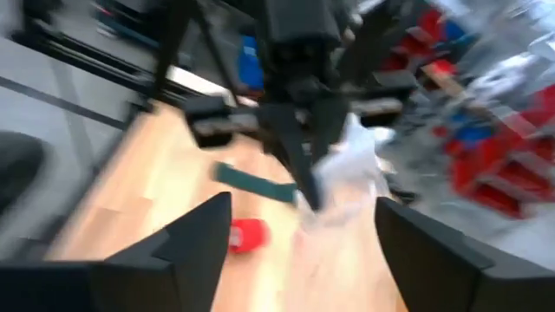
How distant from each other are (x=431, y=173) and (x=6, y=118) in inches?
146.99

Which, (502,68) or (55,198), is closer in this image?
(55,198)

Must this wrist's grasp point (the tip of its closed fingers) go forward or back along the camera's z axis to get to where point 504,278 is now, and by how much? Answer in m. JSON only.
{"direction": "back", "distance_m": 0.058}

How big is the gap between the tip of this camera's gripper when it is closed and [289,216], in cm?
47.1

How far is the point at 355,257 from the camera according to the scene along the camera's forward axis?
1.894 ft

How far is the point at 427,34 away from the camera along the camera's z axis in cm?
394.0

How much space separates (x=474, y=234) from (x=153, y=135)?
349.9cm

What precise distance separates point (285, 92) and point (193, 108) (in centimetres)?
7.1

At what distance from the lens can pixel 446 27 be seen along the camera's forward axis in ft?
12.774

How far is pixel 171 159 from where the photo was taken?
52.3cm

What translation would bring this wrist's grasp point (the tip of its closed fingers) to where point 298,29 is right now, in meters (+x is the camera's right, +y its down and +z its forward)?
(0.002, -0.098, 0.064)

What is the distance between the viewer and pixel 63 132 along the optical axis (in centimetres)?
141.5

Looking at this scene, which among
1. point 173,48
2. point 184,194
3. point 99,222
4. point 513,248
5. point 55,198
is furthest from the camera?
point 513,248

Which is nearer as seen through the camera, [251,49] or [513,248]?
[251,49]

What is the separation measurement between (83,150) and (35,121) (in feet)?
0.897

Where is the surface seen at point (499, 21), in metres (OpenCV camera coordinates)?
(2.973, -1.834, 3.720)

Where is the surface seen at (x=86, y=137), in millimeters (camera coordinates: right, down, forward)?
(-1014, -106, 1458)

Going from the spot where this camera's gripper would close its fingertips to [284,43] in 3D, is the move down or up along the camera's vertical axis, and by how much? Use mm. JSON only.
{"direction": "up", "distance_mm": 91}

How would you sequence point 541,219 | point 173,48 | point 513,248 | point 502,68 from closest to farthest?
point 173,48 < point 502,68 < point 513,248 < point 541,219

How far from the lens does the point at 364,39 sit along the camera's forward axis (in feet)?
1.743

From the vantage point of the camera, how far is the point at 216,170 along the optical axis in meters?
0.558

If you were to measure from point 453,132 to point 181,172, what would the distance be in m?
3.454

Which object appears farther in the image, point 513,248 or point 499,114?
point 513,248

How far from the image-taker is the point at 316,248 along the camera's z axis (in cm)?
54.4

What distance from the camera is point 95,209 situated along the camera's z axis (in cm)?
38.9

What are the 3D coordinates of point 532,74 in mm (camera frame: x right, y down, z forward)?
(2518, -830, 2752)

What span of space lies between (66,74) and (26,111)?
15.76 inches
